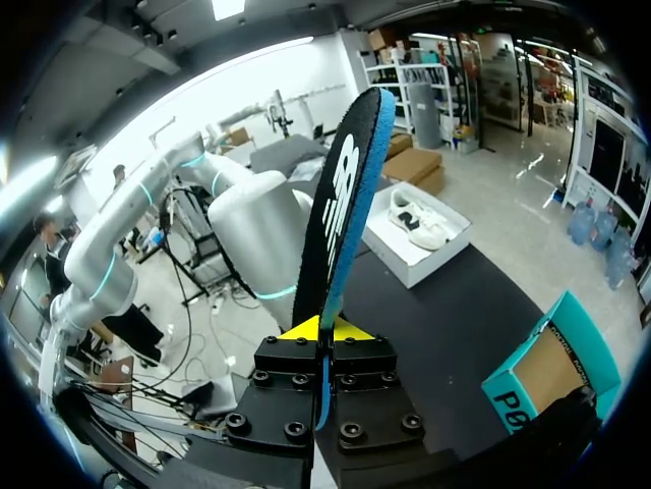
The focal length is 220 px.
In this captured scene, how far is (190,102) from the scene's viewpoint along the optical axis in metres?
3.084

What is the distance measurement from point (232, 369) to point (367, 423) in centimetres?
170.1

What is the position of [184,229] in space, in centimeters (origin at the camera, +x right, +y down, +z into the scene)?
(-152.1, -11.1, 193.7)

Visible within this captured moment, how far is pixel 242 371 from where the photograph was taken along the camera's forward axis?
1265 mm

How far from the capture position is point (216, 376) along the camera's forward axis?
4.115ft

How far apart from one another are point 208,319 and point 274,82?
14.599 ft

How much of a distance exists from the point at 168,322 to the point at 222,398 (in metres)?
1.539

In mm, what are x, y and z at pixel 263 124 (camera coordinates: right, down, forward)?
(-1321, -2403, 3907)

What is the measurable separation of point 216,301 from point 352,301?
1.721 meters

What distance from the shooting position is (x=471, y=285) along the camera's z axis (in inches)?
20.98

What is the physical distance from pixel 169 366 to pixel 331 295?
90.45 inches

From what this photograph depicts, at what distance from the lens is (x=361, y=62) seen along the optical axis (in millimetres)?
3641

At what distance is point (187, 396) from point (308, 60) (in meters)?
5.462

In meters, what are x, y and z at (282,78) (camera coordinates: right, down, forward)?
(-0.952, -3.405, 3.558)

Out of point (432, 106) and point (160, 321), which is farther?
point (432, 106)

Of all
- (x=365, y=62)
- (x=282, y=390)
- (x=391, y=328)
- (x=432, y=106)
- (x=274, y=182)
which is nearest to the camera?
(x=282, y=390)

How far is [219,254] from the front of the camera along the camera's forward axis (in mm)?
1823

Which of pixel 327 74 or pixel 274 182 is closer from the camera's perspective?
pixel 274 182

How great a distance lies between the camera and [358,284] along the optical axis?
67.0 cm

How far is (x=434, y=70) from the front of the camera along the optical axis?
2272 mm

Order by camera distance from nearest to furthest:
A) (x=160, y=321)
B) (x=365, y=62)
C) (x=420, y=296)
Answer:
1. (x=420, y=296)
2. (x=160, y=321)
3. (x=365, y=62)

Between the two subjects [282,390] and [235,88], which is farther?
[235,88]

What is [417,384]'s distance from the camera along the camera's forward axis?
15.59 inches
